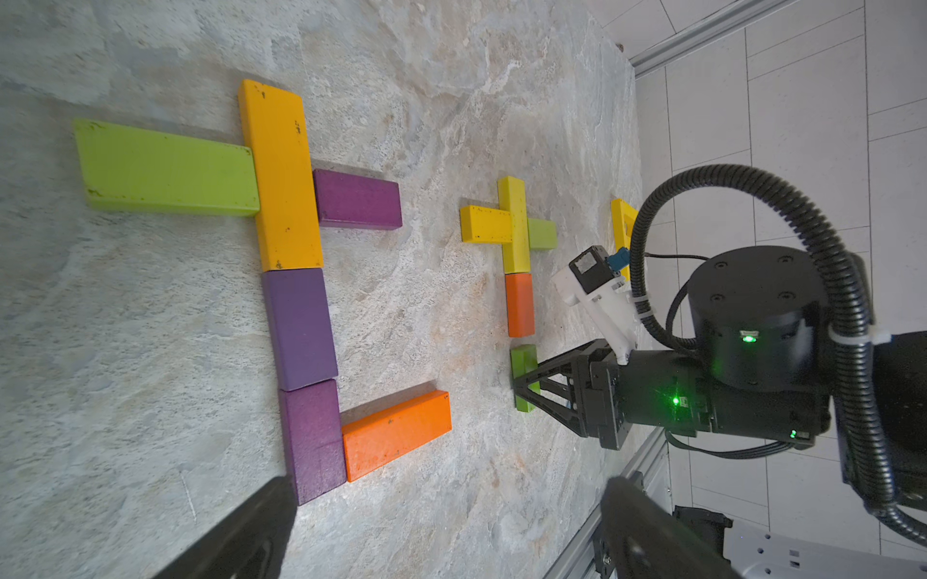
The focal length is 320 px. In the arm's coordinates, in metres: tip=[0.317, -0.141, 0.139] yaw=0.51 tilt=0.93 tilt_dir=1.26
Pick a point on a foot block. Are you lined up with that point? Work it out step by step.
Foot block: pixel (394, 431)
Where the gripper would land if lowered vertically: (303, 421)
Error right in the picture ≈ 0.059 m
Error up in the picture ≈ -0.015 m
Picture right, in the arm's axes = (cos(yaw), sin(yaw)) = (cos(0.51), sin(0.51)) = (0.873, 0.488)
Picture up, in the arm's axes = (-sin(yaw), cos(yaw)) = (-0.488, 0.873)
Move = error right × picture right + error up × picture up = 0.059 × (0.873, 0.488) + (-0.015) × (-0.488, 0.873) = (0.059, 0.016) m
Goal = tip + move = (0.317, -0.141) + (0.059, 0.016) = (0.376, -0.125) m
Length of the move = √(0.059² + 0.016²) = 0.061 m
Lined up (within 0.02 m)? 0.061 ≥ 0.02, so no
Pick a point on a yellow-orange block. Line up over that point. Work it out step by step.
Yellow-orange block: pixel (272, 107)
Where the gripper would land if lowered vertically: (303, 421)
Error right in the picture ≈ -0.026 m
Error up in the picture ≈ 0.153 m
Picture right, in the arm's axes = (cos(yaw), sin(yaw)) = (cos(0.51), sin(0.51)) = (0.873, 0.488)
Picture up, in the arm's axes = (-sin(yaw), cos(yaw)) = (-0.488, 0.873)
Move = error right × picture right + error up × picture up = -0.026 × (0.873, 0.488) + 0.153 × (-0.488, 0.873) = (-0.097, 0.121) m
Goal = tip + move = (0.317, -0.141) + (-0.097, 0.121) = (0.220, -0.020) m
Length of the move = √((-0.097)² + 0.121²) = 0.155 m
Already lined up (within 0.02 m)? 0.155 ≥ 0.02, so no
